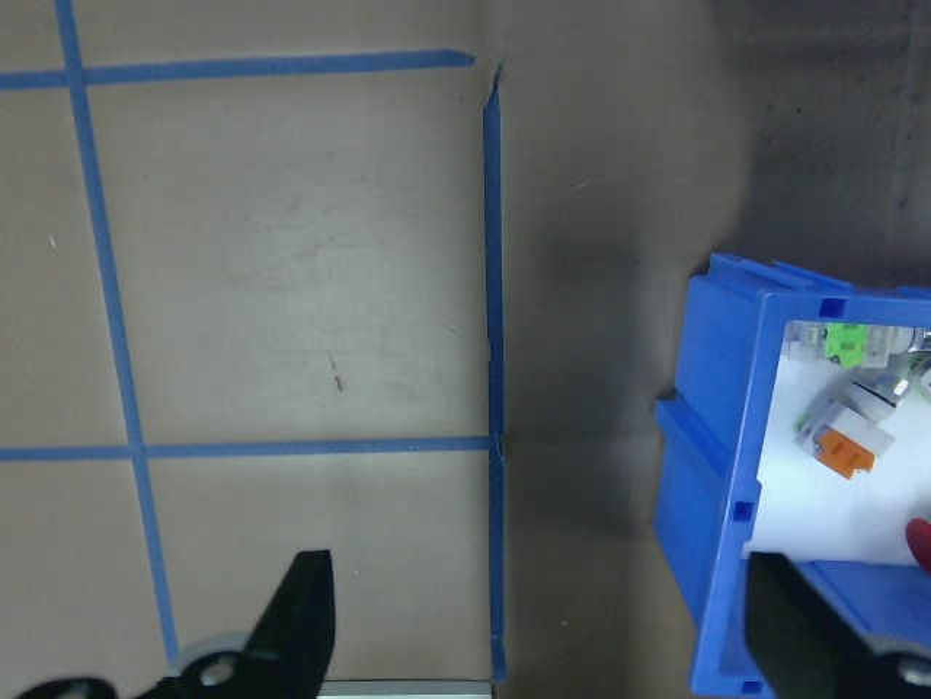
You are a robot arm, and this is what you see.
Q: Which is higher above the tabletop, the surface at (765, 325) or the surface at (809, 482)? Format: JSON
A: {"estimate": "surface at (765, 325)"}
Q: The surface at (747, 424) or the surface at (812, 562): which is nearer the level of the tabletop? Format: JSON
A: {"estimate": "surface at (812, 562)"}
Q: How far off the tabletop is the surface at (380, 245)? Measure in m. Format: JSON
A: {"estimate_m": 0.000}
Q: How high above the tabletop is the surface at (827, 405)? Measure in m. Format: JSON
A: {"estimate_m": 0.040}
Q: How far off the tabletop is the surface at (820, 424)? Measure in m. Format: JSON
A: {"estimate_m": 0.045}
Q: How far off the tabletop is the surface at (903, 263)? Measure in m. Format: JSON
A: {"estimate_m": 0.000}
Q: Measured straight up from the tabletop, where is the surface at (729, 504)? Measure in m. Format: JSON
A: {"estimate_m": 0.138}
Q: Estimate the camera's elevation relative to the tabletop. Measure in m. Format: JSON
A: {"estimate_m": 0.413}
